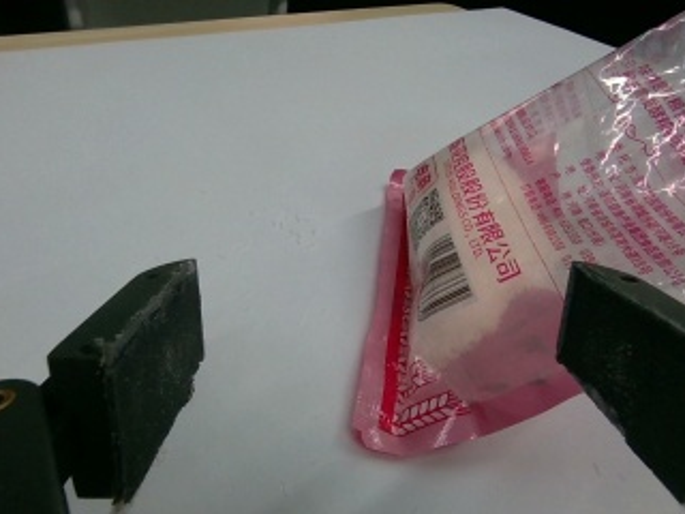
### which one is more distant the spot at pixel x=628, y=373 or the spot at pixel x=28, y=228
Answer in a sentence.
The spot at pixel x=28, y=228 is further.

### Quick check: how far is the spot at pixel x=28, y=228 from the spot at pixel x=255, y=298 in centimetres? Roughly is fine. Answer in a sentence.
It comes to 11cm.

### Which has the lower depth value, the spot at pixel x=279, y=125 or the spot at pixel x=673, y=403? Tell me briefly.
Should be the spot at pixel x=673, y=403.

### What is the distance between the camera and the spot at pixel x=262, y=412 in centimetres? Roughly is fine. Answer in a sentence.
The spot at pixel x=262, y=412 sits about 16cm away.

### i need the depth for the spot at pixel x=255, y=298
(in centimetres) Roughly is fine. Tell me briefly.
Around 19cm.

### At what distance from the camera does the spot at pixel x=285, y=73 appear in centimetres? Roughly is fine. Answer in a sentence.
Its depth is about 37cm.

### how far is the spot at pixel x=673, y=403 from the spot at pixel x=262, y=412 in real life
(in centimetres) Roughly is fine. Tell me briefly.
About 12cm.

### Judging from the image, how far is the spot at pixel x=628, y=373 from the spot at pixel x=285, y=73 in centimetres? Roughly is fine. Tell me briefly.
Roughly 35cm.

